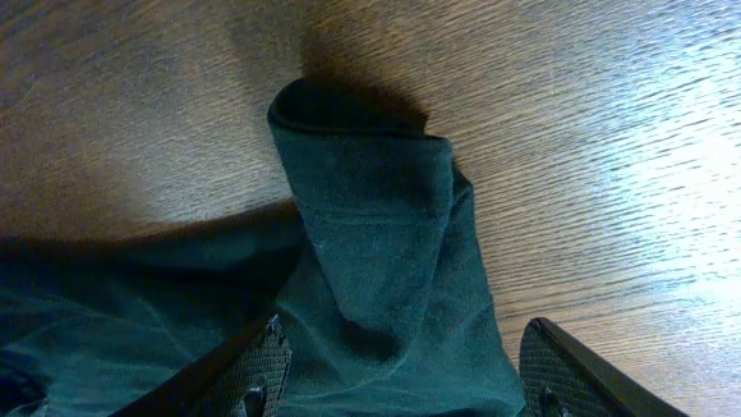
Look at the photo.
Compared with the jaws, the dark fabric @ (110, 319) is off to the left.
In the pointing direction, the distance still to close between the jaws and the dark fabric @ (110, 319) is 85 millimeters.
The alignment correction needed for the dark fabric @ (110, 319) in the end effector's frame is 146 millimeters to the left and 73 millimeters down.
